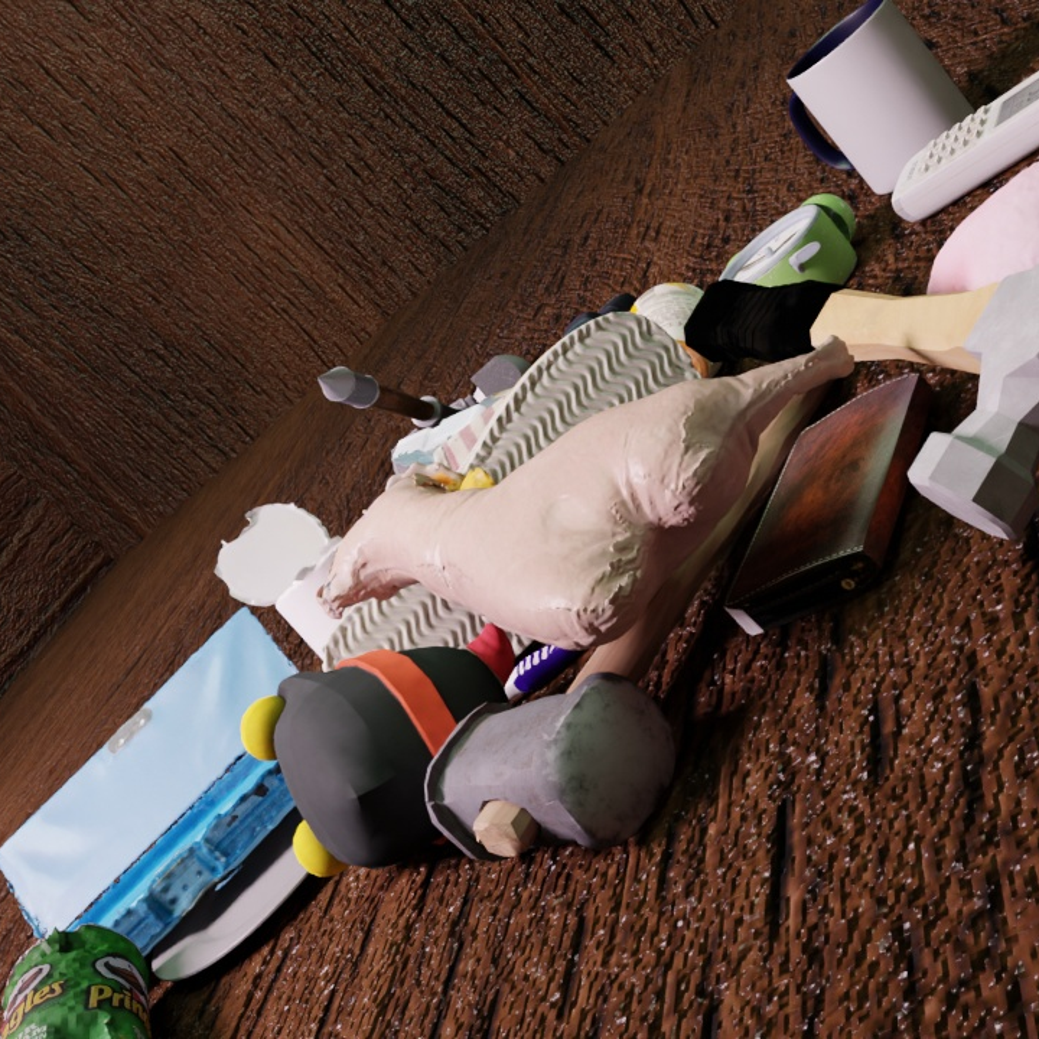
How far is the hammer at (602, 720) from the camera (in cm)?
58.6
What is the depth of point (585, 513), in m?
0.54
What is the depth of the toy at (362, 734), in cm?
60.1
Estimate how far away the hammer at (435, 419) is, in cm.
102.9
